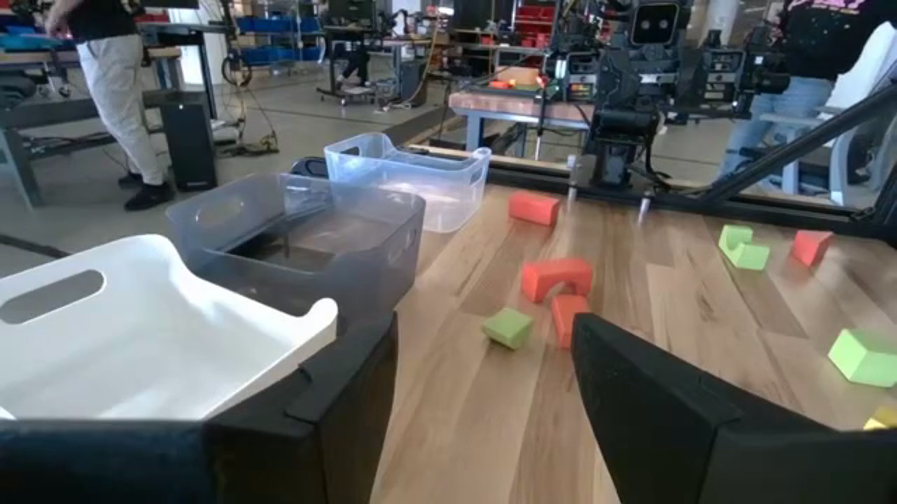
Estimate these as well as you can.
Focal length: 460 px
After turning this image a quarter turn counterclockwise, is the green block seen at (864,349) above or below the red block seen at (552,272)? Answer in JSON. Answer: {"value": "above"}
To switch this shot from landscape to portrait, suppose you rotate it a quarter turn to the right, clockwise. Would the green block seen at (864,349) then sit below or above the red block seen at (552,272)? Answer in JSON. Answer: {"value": "below"}
